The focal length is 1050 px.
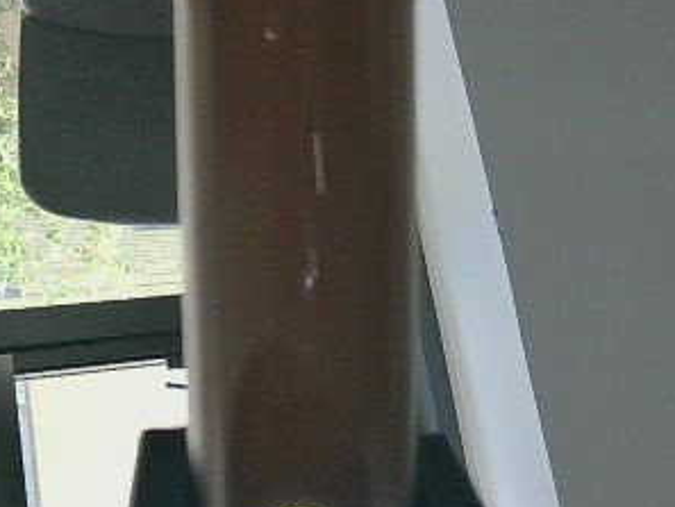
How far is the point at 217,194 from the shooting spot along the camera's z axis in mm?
134

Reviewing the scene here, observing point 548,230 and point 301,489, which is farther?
point 548,230

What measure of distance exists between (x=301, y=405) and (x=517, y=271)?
1208mm

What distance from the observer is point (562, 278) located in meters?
1.330

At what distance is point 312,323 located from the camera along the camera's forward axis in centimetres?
13.3

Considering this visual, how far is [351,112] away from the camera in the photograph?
135 millimetres

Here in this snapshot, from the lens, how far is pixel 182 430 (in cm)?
14.7

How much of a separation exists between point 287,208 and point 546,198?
4.124 feet

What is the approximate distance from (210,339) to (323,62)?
3.8 centimetres

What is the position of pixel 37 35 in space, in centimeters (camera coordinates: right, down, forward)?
(-34.2, -25.0, 117.0)

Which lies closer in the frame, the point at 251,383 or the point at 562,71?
the point at 251,383

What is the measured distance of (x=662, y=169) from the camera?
1409 mm

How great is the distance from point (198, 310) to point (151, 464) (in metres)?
0.021

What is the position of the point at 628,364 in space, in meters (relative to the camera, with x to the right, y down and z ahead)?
(0.346, 0.134, 1.312)

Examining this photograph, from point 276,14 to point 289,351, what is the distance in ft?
0.141

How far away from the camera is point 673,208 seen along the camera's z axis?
139.4 cm

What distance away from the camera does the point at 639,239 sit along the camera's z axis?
137.0 cm

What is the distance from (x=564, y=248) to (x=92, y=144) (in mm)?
595

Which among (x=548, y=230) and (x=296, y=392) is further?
(x=548, y=230)

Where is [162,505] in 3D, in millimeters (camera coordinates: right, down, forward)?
(-21, 30, 126)

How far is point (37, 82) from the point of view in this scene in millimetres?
1160
